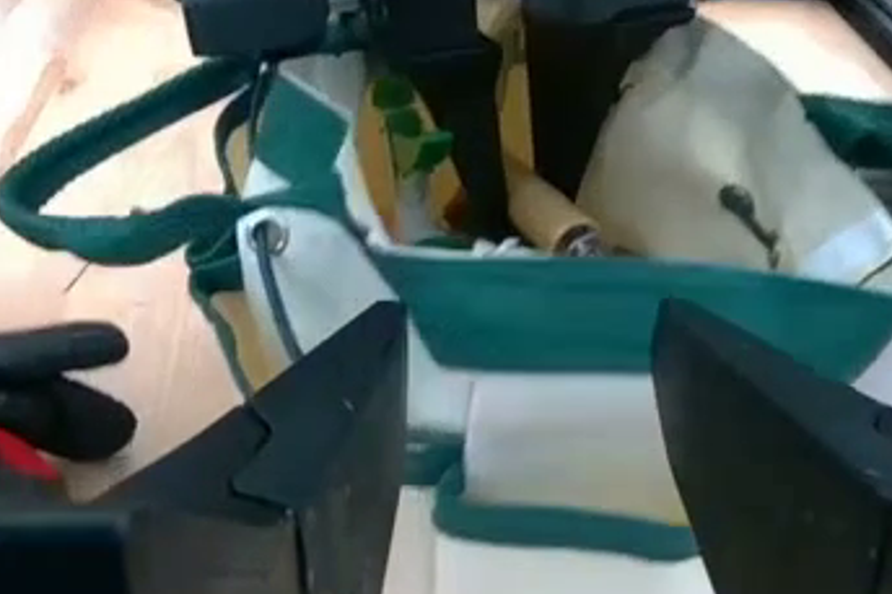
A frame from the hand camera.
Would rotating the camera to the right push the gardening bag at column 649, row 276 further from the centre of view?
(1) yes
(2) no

2

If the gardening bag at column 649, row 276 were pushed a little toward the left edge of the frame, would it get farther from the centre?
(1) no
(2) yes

1

